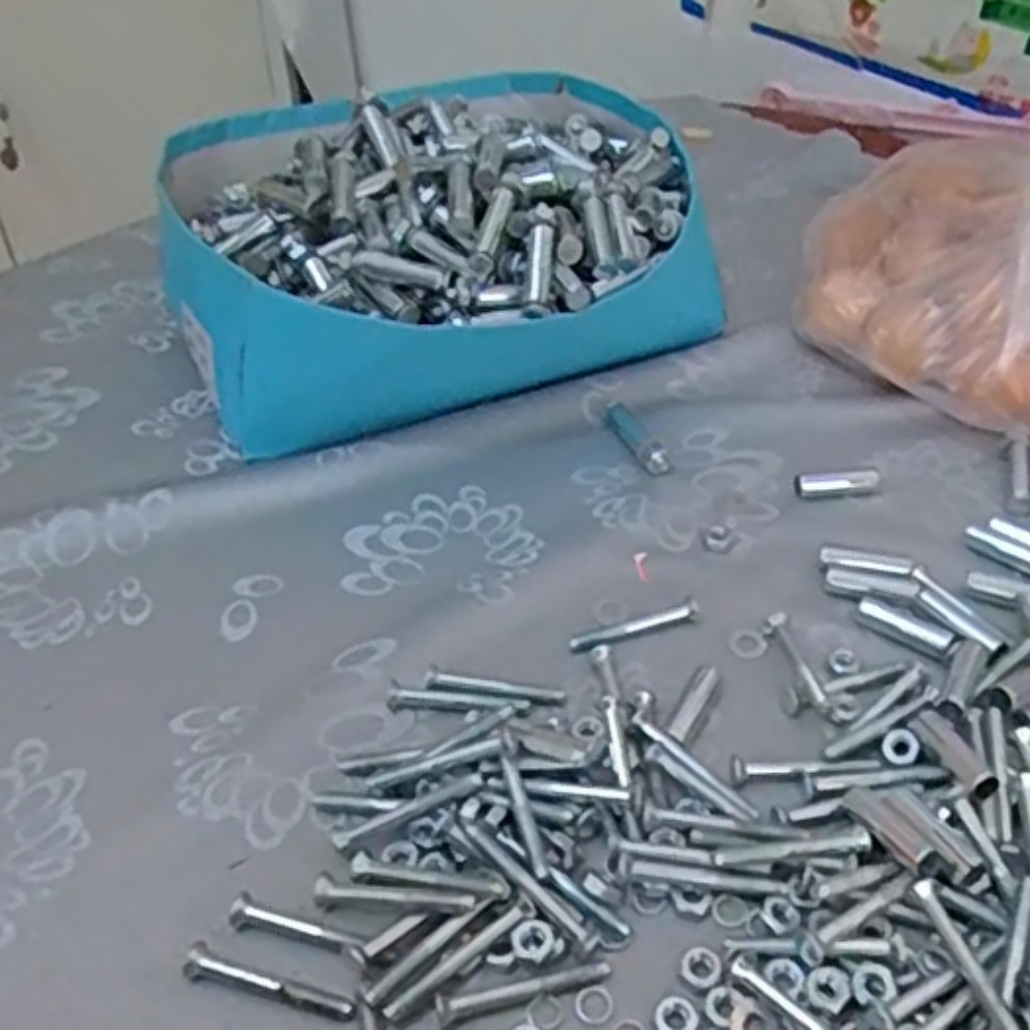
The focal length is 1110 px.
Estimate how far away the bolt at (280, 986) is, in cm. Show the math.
Opposite edges: (186, 957), (353, 1020)
True size ≈ 5.5 cm
Size in the image = √((353 − 186)² + (1020 − 957)²) = 178 px
Depth = focal length × true size ÷ size in the image = 1110 × 5.5 ÷ 178 = 34.3 cm
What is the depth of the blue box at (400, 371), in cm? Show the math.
Opposite edges: (169, 309), (691, 167)
True size ≈ 30.0 cm
Size in the image = √((691 − 169)² + (309 − 167)²) = 541 px
Depth = focal length × true size ÷ size in the image = 1110 × 30.0 ÷ 541 = 61.6 cm
